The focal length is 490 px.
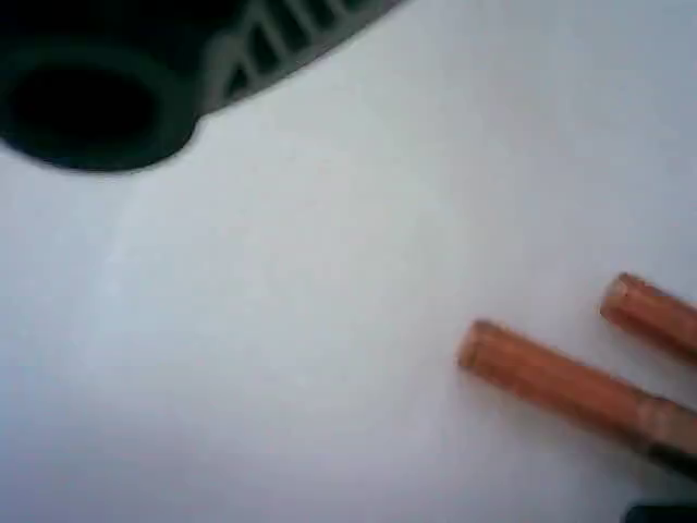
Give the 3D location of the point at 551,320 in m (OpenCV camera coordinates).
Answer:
(0.078, 0.025, 0.184)

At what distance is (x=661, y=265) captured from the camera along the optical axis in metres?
0.176

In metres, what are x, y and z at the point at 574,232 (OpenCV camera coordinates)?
(0.082, -0.007, 0.174)

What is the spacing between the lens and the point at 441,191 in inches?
6.74

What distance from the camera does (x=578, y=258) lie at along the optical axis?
0.581 ft

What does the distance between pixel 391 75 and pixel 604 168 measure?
7.8cm

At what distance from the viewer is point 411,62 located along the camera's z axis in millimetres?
156

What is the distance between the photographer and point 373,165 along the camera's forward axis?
0.169m

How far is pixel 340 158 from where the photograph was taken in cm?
16.8

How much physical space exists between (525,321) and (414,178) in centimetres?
6.9

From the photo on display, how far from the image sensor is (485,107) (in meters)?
0.161

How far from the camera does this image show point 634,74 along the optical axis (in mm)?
157

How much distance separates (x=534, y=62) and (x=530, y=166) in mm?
33

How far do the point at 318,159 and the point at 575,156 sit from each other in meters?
0.086

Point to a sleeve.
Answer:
(83, 109)
